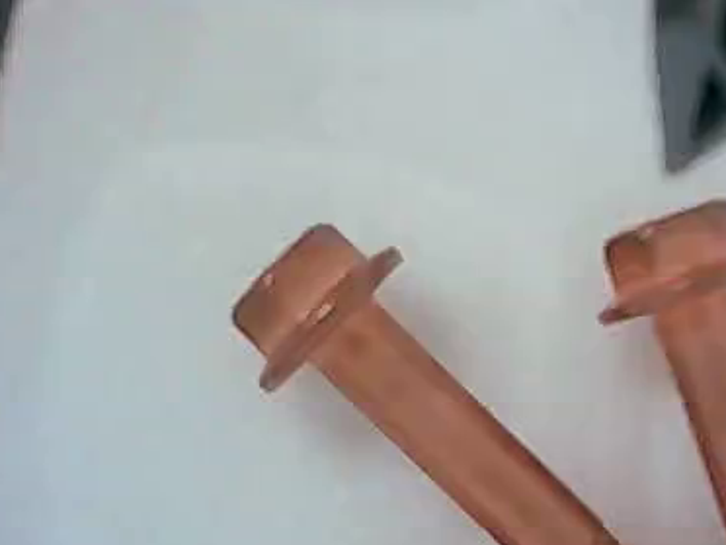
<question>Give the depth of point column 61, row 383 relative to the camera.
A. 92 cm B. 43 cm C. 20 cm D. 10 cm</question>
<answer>C</answer>
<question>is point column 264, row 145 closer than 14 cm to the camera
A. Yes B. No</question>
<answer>B</answer>
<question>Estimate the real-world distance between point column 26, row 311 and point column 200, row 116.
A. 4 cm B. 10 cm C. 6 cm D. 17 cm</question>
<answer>C</answer>
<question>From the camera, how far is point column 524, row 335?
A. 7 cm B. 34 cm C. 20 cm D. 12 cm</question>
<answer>C</answer>
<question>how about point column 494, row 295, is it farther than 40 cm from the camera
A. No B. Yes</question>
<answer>A</answer>
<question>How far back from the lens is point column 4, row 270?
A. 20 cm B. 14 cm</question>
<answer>A</answer>
